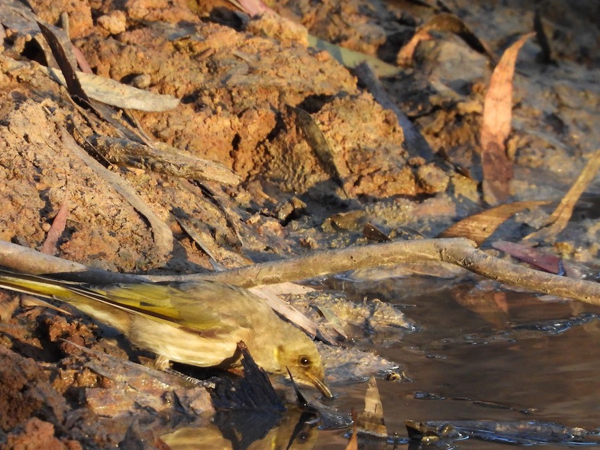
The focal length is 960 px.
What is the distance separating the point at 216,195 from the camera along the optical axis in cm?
625

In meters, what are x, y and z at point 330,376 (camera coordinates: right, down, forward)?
(0.15, 0.73, 4.66)

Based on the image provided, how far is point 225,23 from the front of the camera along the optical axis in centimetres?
763

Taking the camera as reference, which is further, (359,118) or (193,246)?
(359,118)

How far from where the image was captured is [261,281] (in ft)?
15.2

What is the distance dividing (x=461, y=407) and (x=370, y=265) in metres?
0.78

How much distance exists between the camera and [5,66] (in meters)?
5.86

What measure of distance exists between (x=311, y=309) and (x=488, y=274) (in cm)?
123

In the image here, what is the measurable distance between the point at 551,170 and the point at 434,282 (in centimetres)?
246

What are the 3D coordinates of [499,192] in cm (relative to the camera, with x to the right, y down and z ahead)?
(157, -25, 763)

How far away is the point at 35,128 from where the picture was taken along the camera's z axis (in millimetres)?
5422

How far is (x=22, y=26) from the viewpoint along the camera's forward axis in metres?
6.31

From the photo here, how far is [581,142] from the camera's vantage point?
8.82 m

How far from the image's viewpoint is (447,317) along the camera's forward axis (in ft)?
18.5

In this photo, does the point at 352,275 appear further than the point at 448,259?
Yes

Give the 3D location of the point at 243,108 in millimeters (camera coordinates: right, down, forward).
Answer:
(-406, -842, 6930)

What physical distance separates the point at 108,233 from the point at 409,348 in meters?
1.70

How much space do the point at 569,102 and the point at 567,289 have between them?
208 inches

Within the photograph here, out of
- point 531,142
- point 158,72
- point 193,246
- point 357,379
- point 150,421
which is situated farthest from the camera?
point 531,142

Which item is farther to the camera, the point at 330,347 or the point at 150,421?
the point at 330,347

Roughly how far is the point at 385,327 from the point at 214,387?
4.74ft

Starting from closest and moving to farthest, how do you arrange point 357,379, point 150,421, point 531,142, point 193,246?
point 150,421, point 357,379, point 193,246, point 531,142

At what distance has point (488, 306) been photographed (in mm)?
5898
